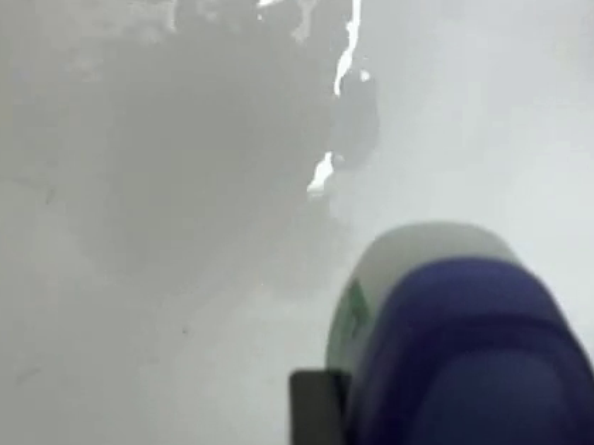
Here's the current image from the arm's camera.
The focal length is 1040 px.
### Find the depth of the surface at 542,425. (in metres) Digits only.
0.123

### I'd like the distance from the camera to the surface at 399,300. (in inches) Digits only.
5.2

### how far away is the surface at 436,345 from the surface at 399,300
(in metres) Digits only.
0.010

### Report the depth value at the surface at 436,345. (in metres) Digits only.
0.124

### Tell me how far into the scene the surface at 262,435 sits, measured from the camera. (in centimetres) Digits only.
28.4

